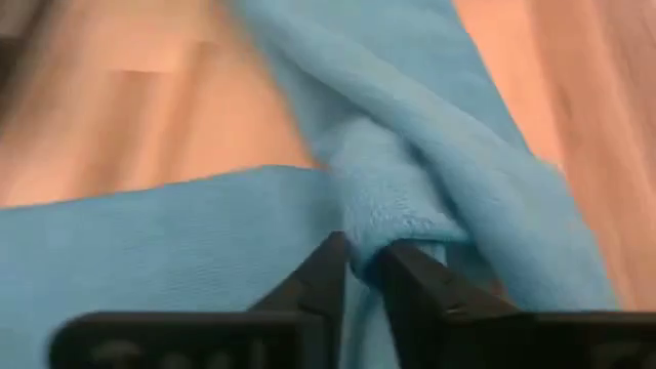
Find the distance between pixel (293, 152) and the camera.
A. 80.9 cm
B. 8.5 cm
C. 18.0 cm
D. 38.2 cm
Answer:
C. 18.0 cm
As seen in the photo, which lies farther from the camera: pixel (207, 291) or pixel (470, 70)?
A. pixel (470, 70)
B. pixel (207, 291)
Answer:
A. pixel (470, 70)
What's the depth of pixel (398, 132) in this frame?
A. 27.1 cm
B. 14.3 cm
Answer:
B. 14.3 cm
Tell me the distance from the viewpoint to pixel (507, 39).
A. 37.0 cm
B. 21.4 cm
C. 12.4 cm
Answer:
B. 21.4 cm
